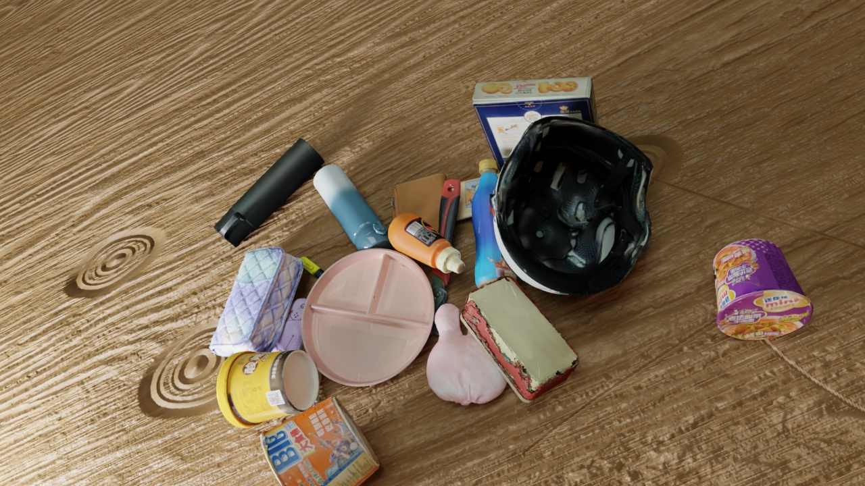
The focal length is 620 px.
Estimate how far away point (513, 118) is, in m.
0.972
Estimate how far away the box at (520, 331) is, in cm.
86.7
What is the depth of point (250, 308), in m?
1.036
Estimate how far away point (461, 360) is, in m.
0.887
